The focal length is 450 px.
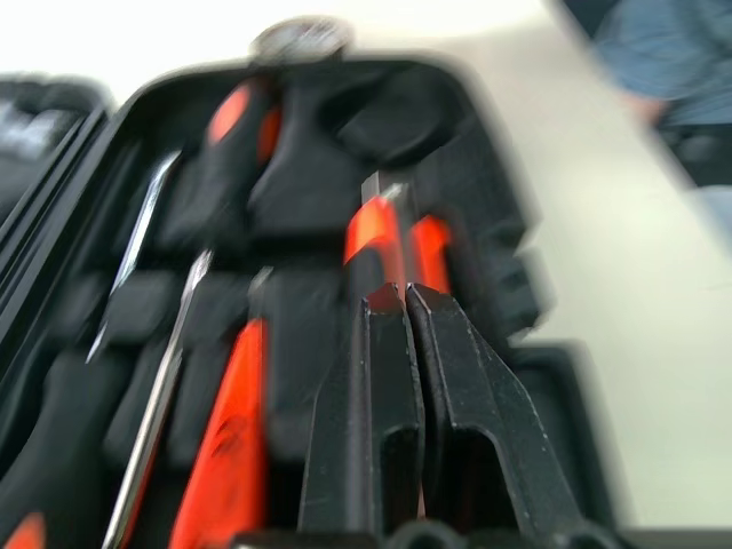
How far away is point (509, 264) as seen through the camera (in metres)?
0.120

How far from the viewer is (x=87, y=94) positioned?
194 mm

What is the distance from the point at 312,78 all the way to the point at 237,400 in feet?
0.463

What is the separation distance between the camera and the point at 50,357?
0.122 m

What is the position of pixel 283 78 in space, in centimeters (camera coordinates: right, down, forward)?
(-3.6, -8.6, 19.2)

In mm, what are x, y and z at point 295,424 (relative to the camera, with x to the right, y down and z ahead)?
(-16, 34, 104)

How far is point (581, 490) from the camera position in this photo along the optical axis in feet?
0.255

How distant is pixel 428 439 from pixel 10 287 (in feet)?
0.437

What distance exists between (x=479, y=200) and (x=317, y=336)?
0.209 feet

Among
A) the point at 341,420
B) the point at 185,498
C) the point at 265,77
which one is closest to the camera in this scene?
the point at 341,420

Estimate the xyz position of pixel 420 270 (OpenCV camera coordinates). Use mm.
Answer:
(14, -2, 121)

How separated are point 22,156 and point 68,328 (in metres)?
0.095

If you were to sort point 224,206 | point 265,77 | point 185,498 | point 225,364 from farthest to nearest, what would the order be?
point 265,77 > point 224,206 > point 225,364 > point 185,498

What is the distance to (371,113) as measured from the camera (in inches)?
7.30

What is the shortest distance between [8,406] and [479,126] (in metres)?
0.160

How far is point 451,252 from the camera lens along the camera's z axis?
0.427 ft

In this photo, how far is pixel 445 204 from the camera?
0.455ft

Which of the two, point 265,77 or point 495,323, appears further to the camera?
point 265,77

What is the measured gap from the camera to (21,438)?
0.357 feet

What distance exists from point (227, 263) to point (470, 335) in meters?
0.097

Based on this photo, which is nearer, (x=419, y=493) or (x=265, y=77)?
(x=419, y=493)

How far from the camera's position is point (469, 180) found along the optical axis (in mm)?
143
